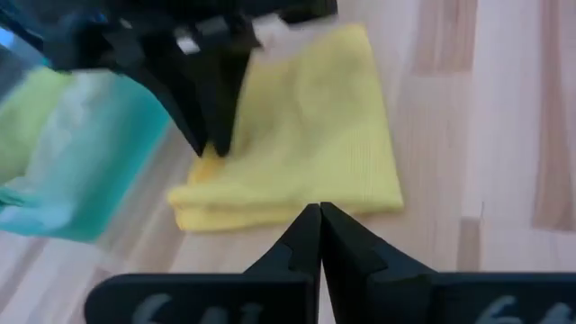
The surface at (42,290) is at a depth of 25.9 cm.
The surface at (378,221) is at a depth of 16.9 cm.
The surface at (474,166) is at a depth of 16.2 cm.
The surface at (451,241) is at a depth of 14.9 cm.
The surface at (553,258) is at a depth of 13.0 cm.
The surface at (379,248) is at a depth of 6.8 cm.
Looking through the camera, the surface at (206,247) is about 21.0 cm away.
